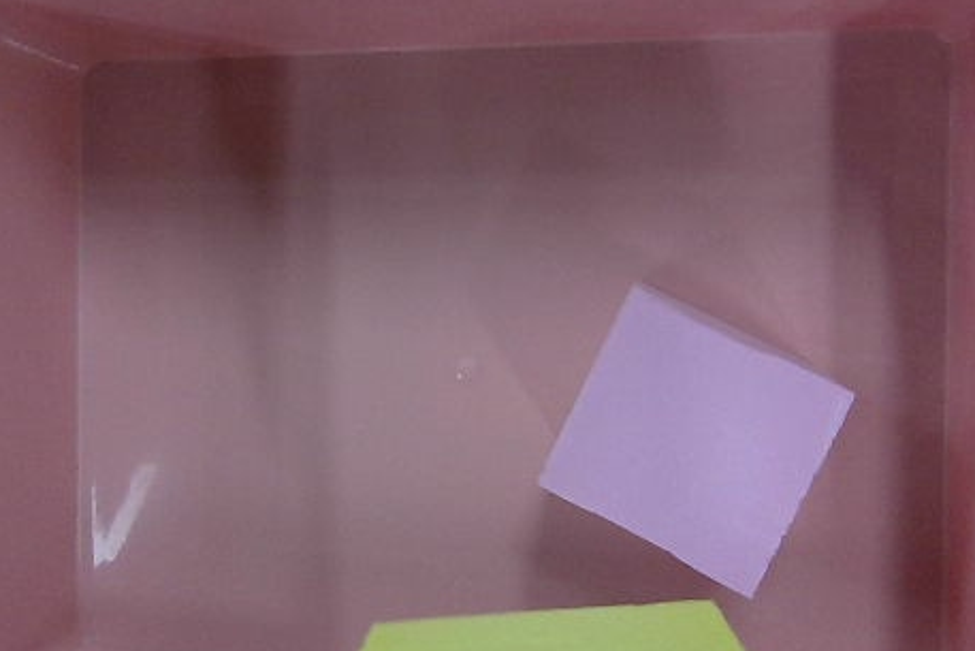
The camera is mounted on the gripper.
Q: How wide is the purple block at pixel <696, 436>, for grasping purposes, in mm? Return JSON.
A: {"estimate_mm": 63}
